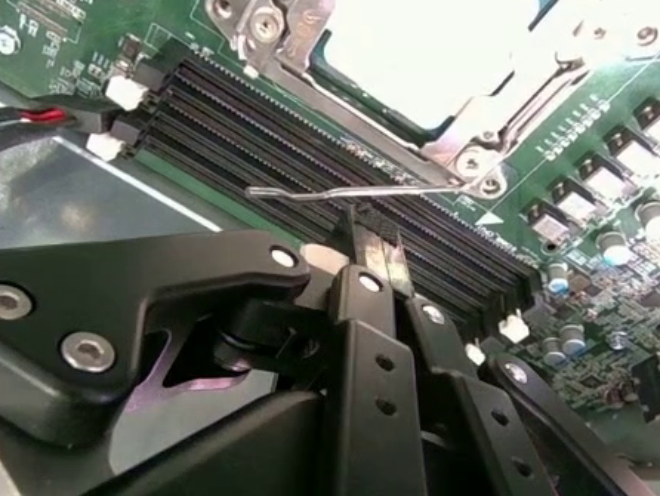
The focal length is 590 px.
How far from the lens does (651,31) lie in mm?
150

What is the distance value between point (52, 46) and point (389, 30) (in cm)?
10.2

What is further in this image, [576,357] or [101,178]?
[576,357]

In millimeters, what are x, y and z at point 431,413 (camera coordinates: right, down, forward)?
(18, 29, 103)

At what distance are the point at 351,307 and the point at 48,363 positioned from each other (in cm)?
5.9

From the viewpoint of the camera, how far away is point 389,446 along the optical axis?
0.253 feet

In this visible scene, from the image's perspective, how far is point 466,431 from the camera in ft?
0.300

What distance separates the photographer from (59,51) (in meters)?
0.176

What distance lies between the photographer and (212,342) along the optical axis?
11.2cm

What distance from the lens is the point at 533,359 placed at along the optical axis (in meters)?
0.231

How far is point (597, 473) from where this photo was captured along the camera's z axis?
10.2cm

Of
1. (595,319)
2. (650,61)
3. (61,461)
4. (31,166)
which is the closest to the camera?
(61,461)

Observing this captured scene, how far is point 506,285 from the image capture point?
20.5cm

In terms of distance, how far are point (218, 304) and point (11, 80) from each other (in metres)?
0.131

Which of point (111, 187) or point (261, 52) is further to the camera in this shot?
point (111, 187)

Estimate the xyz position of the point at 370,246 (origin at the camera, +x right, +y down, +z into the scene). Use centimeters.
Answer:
(1.0, 0.0, 14.5)

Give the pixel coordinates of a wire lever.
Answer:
[314,196]
